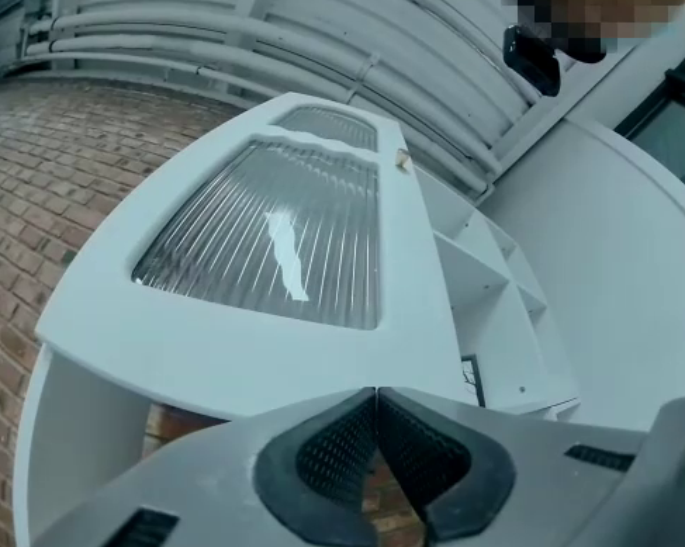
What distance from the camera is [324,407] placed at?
0.08 metres

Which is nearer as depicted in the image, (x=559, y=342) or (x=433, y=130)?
(x=559, y=342)

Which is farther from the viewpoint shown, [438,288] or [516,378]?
[516,378]

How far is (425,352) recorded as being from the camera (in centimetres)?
12.4

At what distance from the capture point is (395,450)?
7.8cm

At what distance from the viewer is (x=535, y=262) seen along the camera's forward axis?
0.90 metres

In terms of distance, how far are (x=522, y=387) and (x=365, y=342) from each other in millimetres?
481

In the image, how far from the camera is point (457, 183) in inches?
47.88

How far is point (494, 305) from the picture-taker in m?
0.48

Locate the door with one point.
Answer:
[298,251]

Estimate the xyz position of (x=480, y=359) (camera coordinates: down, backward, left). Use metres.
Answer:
(0.224, -0.457, -0.355)

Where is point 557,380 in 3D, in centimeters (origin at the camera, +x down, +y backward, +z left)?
(33.0, -41.3, -65.6)

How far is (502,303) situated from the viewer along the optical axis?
459mm

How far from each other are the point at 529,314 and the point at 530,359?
0.34m

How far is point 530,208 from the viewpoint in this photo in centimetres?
99.3

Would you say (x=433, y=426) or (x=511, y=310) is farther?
(x=511, y=310)

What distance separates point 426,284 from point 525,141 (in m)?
1.70

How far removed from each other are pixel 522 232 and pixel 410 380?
1.42m
